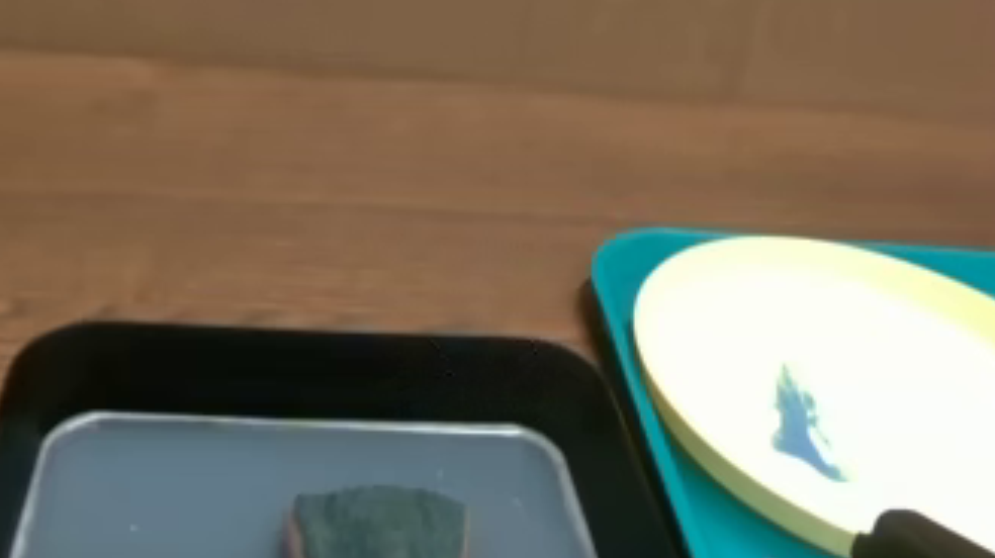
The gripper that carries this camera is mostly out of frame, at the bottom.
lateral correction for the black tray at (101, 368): left
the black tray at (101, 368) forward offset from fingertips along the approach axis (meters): 0.190
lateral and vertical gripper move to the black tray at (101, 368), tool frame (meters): left: 0.088 and down: 0.114
